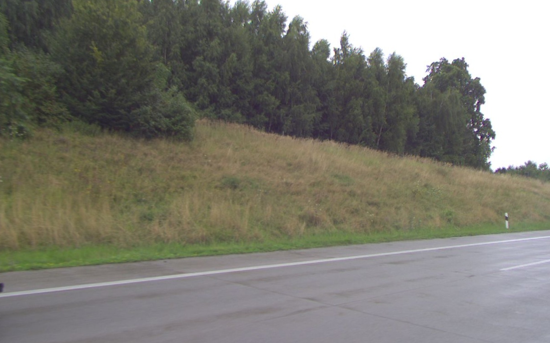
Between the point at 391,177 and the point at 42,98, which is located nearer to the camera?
the point at 42,98

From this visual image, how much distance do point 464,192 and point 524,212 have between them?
6.26 meters

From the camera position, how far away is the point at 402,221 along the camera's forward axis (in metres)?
25.6

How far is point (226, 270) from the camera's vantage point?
33.0 ft

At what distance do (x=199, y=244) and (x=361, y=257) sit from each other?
5.14 meters

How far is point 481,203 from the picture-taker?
118 ft

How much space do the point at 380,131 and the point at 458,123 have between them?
16.0 m

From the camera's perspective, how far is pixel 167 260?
38.2 feet

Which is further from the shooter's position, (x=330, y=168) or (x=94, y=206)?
(x=330, y=168)

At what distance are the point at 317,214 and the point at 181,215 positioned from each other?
7393 millimetres

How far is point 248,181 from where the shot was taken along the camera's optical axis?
76.8ft

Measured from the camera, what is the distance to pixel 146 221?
1663cm

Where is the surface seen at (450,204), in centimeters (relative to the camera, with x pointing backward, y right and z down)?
(-3250, 1253, 228)

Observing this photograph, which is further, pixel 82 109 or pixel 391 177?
pixel 391 177

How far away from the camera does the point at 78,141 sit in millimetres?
21771

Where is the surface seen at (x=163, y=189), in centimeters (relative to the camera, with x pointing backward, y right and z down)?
(-1982, -492, 75)

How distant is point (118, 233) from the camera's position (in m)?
15.1

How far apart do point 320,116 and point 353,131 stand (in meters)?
4.92

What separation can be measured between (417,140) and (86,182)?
52.8 m

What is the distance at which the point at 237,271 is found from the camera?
10014 millimetres

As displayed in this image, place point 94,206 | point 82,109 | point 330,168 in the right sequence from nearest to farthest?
point 94,206 < point 82,109 < point 330,168

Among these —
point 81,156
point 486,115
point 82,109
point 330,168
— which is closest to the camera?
point 81,156

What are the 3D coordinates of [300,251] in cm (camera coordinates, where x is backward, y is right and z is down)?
(-1452, 82, 250)
